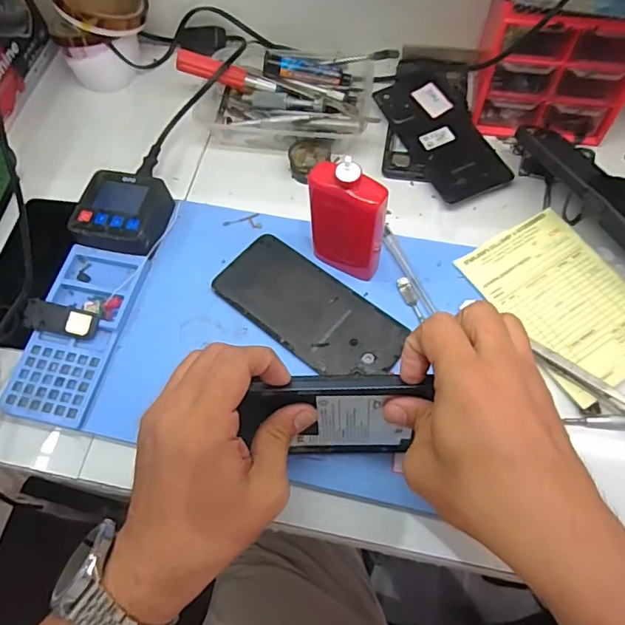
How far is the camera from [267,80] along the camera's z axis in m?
0.51

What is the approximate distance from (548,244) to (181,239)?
0.32 metres

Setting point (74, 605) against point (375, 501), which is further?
point (375, 501)

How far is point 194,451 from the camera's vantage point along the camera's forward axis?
0.837ft

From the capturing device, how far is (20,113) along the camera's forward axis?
0.53 metres

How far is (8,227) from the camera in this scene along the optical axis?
1.551 feet

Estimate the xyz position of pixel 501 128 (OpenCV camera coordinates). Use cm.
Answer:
(18.8, -18.3, 50.0)

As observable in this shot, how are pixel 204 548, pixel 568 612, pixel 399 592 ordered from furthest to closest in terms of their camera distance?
pixel 399 592 → pixel 204 548 → pixel 568 612

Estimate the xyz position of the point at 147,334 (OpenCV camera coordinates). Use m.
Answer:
(-0.133, 0.018, 0.407)

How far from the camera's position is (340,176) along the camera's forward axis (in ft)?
1.11

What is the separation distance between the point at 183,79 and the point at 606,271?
0.49 meters

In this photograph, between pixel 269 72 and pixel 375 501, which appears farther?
pixel 269 72

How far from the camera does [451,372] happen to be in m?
0.26

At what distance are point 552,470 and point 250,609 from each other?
0.38 meters

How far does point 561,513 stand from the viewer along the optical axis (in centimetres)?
22.6

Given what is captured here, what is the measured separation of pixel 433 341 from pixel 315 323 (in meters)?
0.14

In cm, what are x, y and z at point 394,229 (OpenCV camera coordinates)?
(7.4, -7.5, 45.7)

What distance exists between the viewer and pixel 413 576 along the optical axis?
1012mm

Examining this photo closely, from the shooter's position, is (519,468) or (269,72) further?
(269,72)

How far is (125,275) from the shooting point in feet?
1.40

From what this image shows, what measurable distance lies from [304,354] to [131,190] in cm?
21.1

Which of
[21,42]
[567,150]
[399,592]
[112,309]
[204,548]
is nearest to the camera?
[204,548]

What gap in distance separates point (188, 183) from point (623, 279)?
15.68 inches
